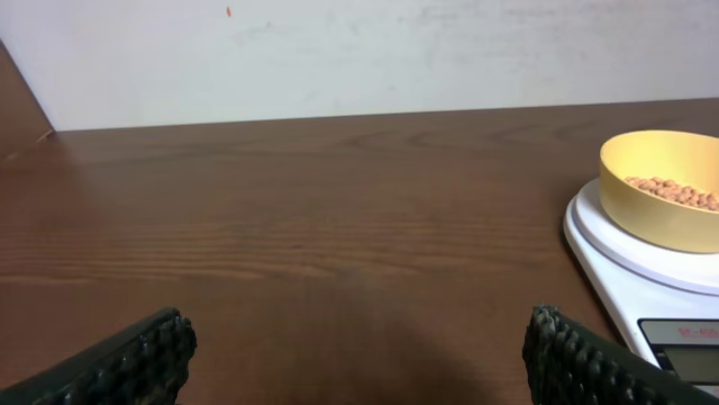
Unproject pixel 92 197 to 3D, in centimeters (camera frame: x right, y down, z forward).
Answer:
(-31.9, -0.7, 42.8)

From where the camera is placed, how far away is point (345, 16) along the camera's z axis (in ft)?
1.67

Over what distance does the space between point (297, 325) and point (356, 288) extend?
0.06 meters

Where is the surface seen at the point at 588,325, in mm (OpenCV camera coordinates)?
(161, 87, 258)

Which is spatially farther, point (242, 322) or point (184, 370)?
point (242, 322)

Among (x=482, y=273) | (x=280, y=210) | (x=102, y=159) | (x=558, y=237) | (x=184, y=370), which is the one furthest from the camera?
(x=102, y=159)

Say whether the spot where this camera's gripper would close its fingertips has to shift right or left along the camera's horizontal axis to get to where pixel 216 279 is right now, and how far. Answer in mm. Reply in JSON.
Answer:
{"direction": "left", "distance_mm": 124}

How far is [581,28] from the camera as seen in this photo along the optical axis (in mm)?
517

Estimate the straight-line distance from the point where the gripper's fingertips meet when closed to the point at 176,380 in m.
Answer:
0.05

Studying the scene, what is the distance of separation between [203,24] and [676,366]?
620 mm

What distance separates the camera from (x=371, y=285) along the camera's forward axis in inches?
11.74

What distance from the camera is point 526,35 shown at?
52.2 centimetres

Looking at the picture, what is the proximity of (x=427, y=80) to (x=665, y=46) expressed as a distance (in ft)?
1.15

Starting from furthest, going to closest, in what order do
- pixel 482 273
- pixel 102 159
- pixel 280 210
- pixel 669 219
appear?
pixel 102 159 → pixel 280 210 → pixel 482 273 → pixel 669 219

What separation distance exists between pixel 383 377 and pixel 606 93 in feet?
1.90

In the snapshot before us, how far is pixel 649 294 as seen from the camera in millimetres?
249

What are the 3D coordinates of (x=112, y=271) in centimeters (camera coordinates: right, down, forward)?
(-22.4, 6.1, 32.5)

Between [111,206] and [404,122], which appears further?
[404,122]

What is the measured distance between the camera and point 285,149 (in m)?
0.51

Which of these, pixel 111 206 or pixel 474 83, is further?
pixel 474 83

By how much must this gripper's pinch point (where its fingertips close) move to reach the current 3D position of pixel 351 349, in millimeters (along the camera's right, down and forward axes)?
(-6, 67, 156)

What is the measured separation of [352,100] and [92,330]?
442 mm

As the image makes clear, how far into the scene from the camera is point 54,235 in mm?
373

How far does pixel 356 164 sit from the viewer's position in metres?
0.46

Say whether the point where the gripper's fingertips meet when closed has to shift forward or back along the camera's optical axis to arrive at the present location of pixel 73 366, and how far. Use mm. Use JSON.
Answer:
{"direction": "back", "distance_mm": 29}

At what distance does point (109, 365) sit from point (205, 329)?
0.724ft

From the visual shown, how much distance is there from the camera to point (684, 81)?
56.3 cm
